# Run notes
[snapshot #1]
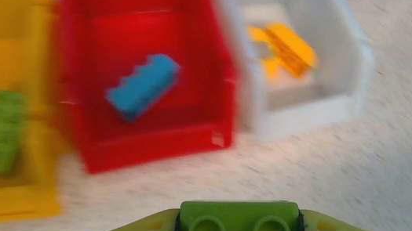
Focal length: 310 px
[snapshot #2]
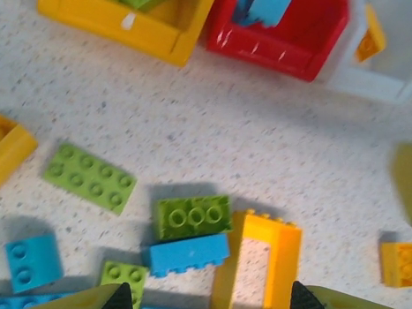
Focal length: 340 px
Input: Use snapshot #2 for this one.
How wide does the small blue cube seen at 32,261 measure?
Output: approx. 0.037 m
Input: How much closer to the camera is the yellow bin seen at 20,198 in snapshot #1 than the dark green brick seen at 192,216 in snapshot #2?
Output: 0.082 m
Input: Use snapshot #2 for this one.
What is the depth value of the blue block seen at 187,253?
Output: approx. 0.261 m
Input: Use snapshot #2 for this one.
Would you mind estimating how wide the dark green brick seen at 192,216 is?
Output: approx. 0.031 m
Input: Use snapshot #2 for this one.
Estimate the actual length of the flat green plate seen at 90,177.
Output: approx. 0.064 m
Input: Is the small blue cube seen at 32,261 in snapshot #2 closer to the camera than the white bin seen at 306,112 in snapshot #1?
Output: yes
